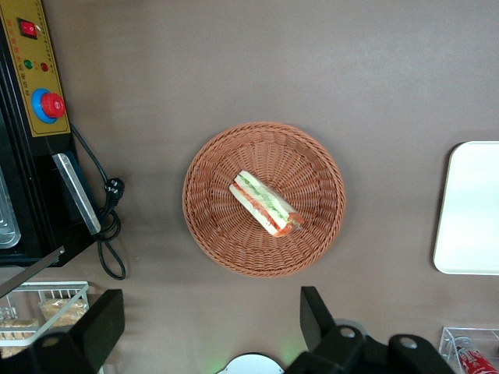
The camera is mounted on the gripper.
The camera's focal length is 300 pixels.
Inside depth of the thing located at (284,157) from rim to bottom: 4 cm
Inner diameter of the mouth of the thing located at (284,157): 27 cm
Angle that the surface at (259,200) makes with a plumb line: 40°
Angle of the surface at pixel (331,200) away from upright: 32°
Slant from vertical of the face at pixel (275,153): 89°
